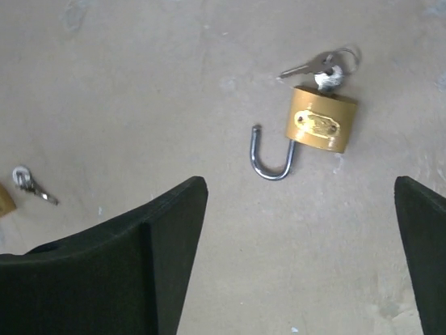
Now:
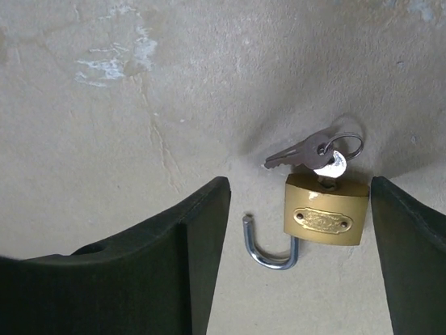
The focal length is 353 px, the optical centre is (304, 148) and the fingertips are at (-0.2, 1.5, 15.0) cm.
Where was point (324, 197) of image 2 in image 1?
[322, 100]
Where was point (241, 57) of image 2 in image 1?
out of view
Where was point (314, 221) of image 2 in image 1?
[311, 123]
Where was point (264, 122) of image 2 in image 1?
[286, 40]
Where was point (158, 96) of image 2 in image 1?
[212, 12]
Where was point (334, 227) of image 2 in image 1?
[326, 131]
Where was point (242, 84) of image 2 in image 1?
[276, 7]
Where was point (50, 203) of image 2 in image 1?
[97, 103]
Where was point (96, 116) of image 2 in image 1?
[160, 25]
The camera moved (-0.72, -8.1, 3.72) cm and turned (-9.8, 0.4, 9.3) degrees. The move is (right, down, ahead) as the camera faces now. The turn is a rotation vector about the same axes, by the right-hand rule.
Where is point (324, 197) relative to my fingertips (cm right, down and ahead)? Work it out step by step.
Same point in image 1: (322, 100)
Lens distortion: small
Without the rotation = (322, 100) rotated by (9.8, -0.4, -9.3) degrees = (307, 34)
Shift in y = 34 - 197 = -163 px
Pixels from centre = 34 - 148 = -114 px
Depth = (focal length * move down - pixels from centre * move ahead) / shift = (353 * (-8.1) - (-114) * 3.72) / (-163) = (-2859.3 - (-424.08)) / (-163) = -2435.22 / (-163) = 14.9 cm
Right of the camera = (x - centre x) * depth / focal length = (324 - 304) * 14.9 / 353 = 0.8 cm
Down from the camera = (y - centre y) * depth / focal length = (197 - 148) * 14.9 / 353 = 2.1 cm
Offset = (right, down, depth) - fingertips = (0.8, 2.1, 14.9) - (-0.2, 1.5, 15.0) = (1.0, 0.6, -0.1) cm
Would closing now pinch that exact spot? yes
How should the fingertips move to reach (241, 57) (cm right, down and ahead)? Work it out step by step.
Same point in image 1: out of view, so can't triangulate
Estimated depth ~ 13.6 cm
Right of the camera = (x - centre x) * depth / focal length = (241 - 304) * 13.6 / 353 = -2.4 cm
Down from the camera = (y - centre y) * depth / focal length = (57 - 148) * 13.6 / 353 = -3.5 cm
Offset = (right, down, depth) - fingertips = (-2.4, -3.5, 13.6) - (-0.2, 1.5, 15.0) = (-2.2, -5.0, -1.4) cm
Would closing now pinch that exact spot? no
